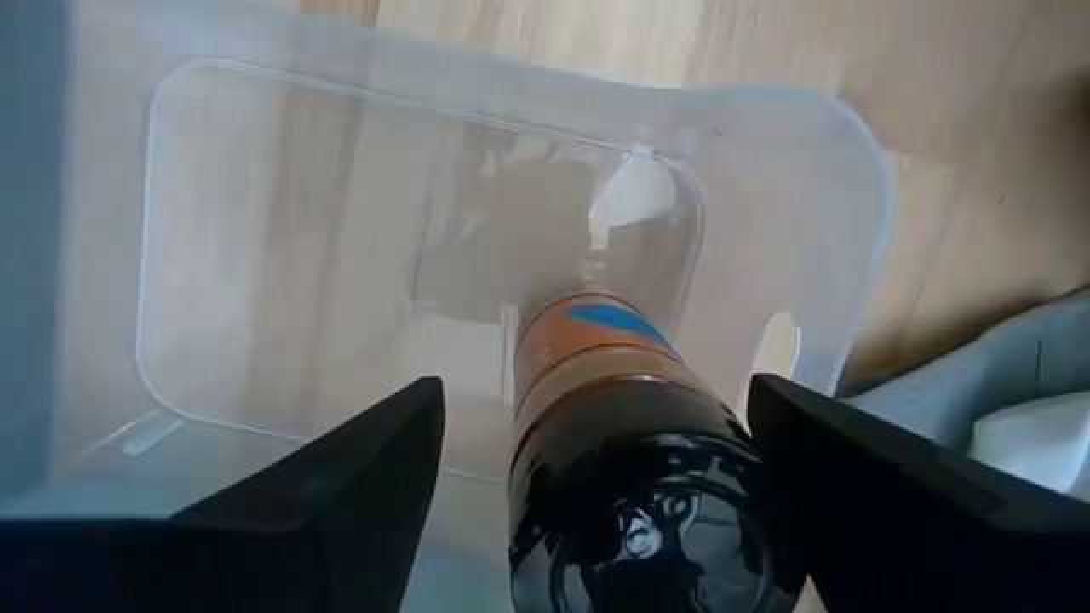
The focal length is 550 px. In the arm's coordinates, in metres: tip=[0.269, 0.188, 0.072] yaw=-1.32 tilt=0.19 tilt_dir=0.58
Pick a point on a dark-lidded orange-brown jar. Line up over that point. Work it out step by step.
Dark-lidded orange-brown jar: pixel (595, 348)
Spot straight below the gripper: (596, 399)
Error right in the picture ≈ 0.000 m
Error up in the picture ≈ 0.008 m
Picture right, in the arm's axes = (cos(yaw), sin(yaw)) = (cos(-1.32), sin(-1.32)) = (0.248, -0.969)
Picture up, in the arm's axes = (-sin(yaw), cos(yaw)) = (0.969, 0.248)
Move = error right * picture right + error up * picture up = 0.000 * (0.248, -0.969) + 0.008 * (0.969, 0.248) = (0.008, 0.002) m
Target = tip + move = (0.269, 0.188) + (0.008, 0.002) = (0.277, 0.190) m
Length of the move = sqrt(0.008^2 + 0.002^2) = 0.008 m
Lined up to begin with (within 0.02 m)? 0.008 < 0.02, so yes
